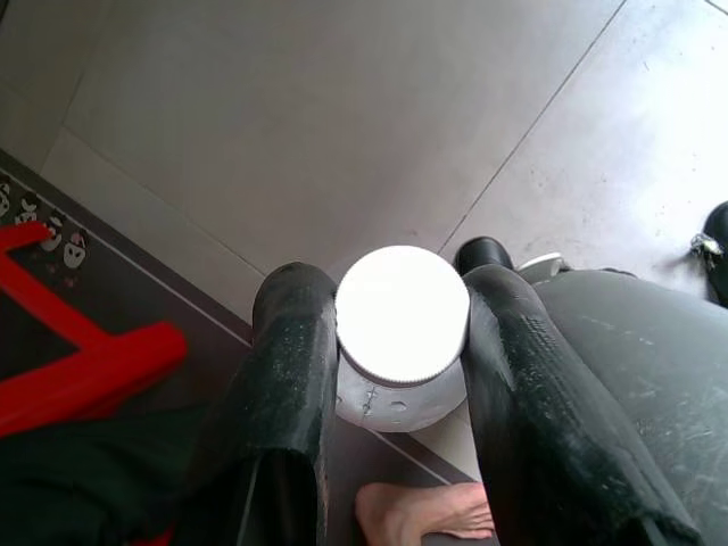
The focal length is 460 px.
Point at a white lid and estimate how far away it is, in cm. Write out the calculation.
Location: (403, 300)
Opposite edges: (396, 381), (406, 245)
Apparent size = sqrt((406 - 396)^2 + (381 - 245)^2) = 136 px
Real size: about 2.8 cm
Depth = focal length * real size / apparent size = 460 * 2.8 / 136 = 9.5 cm
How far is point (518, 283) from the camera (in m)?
0.092
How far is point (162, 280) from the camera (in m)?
0.707
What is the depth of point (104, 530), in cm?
28.5
